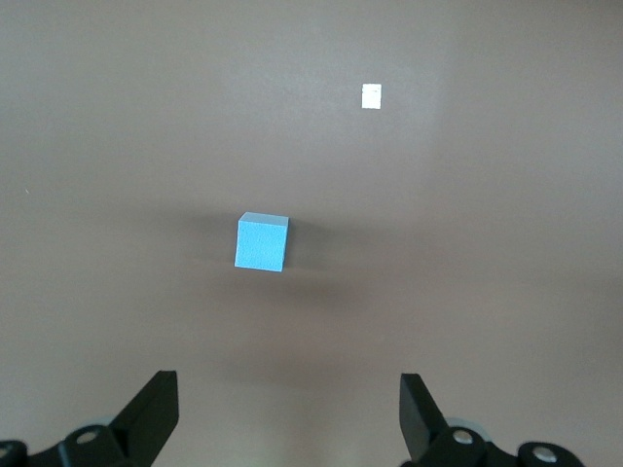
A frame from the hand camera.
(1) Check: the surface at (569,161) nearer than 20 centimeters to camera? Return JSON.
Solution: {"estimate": false}
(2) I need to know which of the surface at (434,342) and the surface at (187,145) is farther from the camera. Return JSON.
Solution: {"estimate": "surface at (434,342)"}
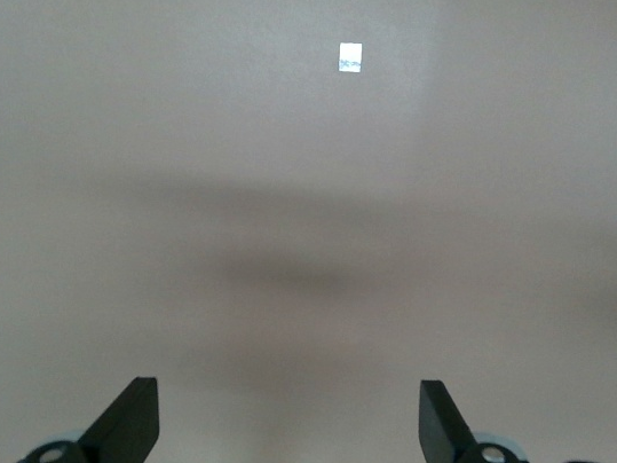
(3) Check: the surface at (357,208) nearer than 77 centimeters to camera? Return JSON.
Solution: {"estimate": true}
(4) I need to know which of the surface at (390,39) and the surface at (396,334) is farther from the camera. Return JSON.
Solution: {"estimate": "surface at (396,334)"}
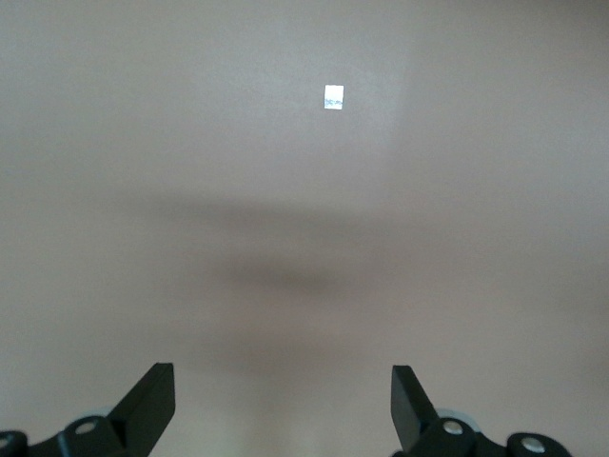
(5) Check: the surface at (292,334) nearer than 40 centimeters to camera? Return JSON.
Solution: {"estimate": false}
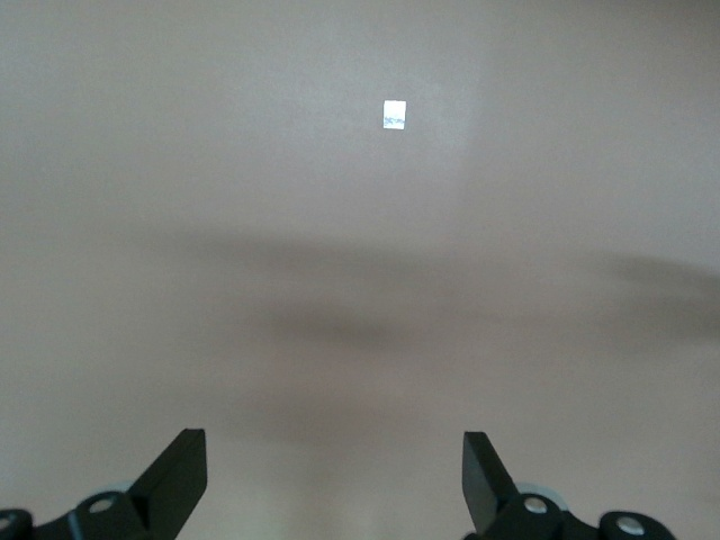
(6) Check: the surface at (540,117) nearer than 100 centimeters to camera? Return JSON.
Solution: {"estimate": true}
